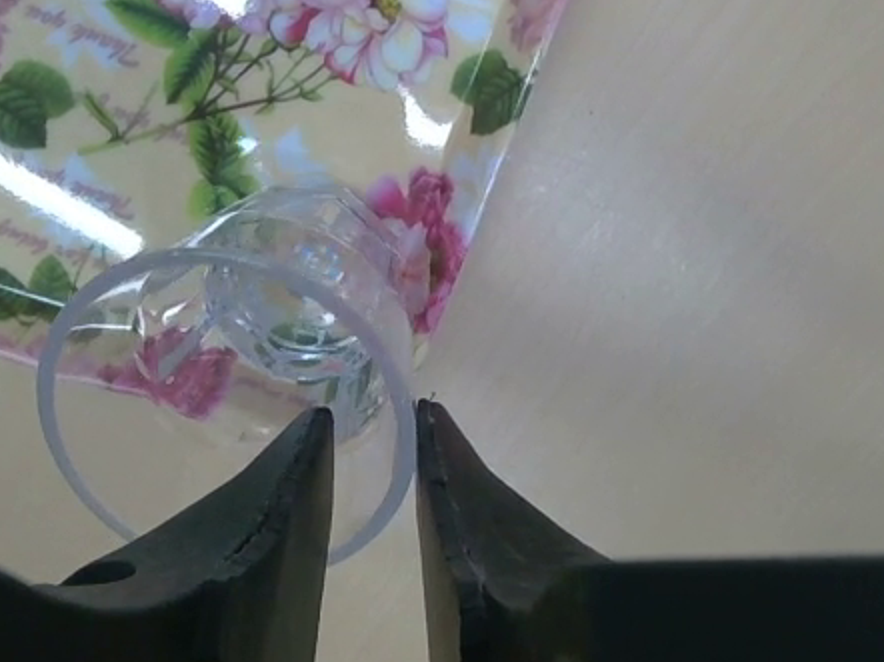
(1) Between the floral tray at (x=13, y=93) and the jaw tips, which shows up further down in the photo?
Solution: the jaw tips
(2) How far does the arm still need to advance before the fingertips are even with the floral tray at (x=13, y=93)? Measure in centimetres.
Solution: about 8 centimetres
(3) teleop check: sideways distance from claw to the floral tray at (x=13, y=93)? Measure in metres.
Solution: left: 0.08 metres
